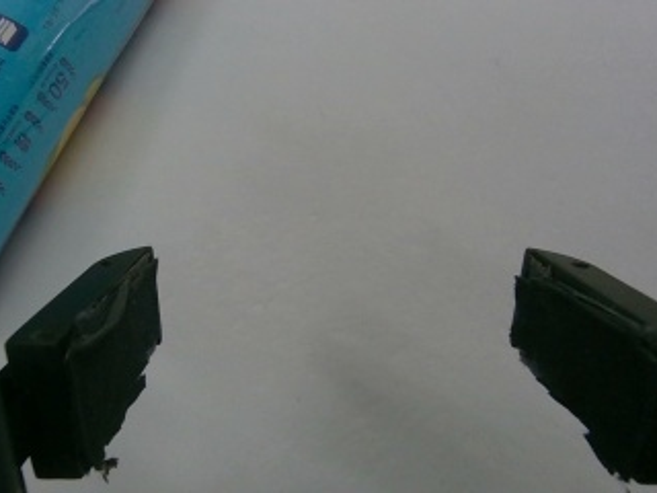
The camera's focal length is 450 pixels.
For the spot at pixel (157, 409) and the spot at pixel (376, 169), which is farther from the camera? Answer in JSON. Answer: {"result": "spot at pixel (376, 169)"}
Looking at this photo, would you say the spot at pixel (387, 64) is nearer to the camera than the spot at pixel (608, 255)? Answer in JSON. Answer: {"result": false}
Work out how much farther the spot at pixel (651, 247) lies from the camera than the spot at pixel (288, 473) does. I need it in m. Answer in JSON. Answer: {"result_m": 0.044}
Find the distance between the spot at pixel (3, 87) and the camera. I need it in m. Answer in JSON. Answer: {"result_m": 0.139}
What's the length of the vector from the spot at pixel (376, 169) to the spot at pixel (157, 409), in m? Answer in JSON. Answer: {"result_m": 0.124}
